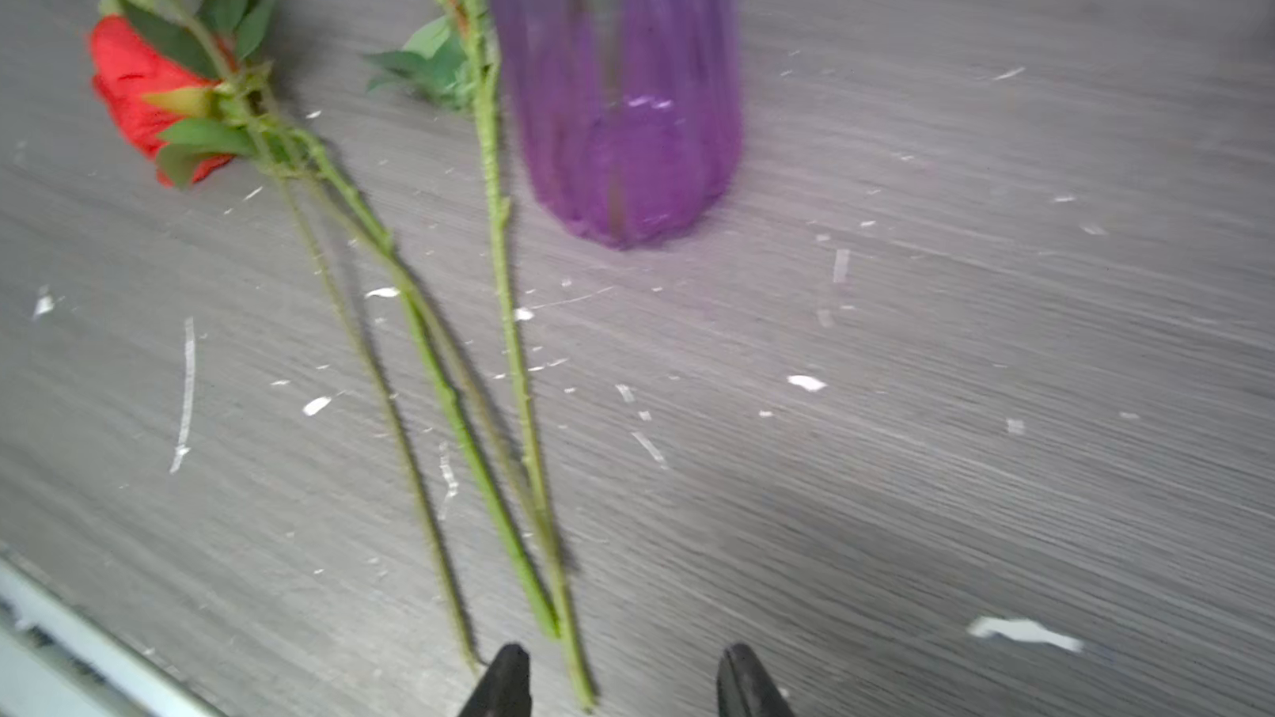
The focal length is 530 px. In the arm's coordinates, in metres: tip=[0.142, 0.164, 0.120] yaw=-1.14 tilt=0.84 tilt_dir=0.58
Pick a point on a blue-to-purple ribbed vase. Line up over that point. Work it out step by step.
Blue-to-purple ribbed vase: pixel (616, 35)
Spot straight below the gripper: (674, 617)
Error right in the image ≈ -0.004 m
Error up in the image ≈ 0.173 m
Image right, in the arm's axes = (cos(yaw), sin(yaw)) = (cos(-1.14), sin(-1.14)) = (0.418, -0.909)
Image up, in the arm's axes = (-sin(yaw), cos(yaw)) = (0.909, 0.418)
Move = error right · image right + error up · image up = -0.004 · (0.418, -0.909) + 0.173 · (0.909, 0.418) = (0.156, 0.076) m
Goal = tip + move = (0.142, 0.164) + (0.156, 0.076) = (0.298, 0.240) m
Length of the move = √(0.156² + 0.076²) = 0.174 m
Lined up before moving (within 0.02 m)? 0.174 ≥ 0.02, so no
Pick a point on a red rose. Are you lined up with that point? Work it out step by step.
Red rose: pixel (135, 71)
Spot straight below the gripper: (674, 617)
Error right in the image ≈ -0.270 m
Error up in the image ≈ 0.252 m
Image right, in the arm's axes = (cos(yaw), sin(yaw)) = (cos(-1.14), sin(-1.14)) = (0.418, -0.909)
Image up, in the arm's axes = (-sin(yaw), cos(yaw)) = (0.909, 0.418)
Move = error right · image right + error up · image up = -0.270 · (0.418, -0.909) + 0.252 · (0.909, 0.418) = (0.116, 0.351) m
Goal = tip + move = (0.142, 0.164) + (0.116, 0.351) = (0.258, 0.515) m
Length of the move = √(0.116² + 0.351²) = 0.370 m
Lined up (within 0.02 m)? 0.370 ≥ 0.02, so no
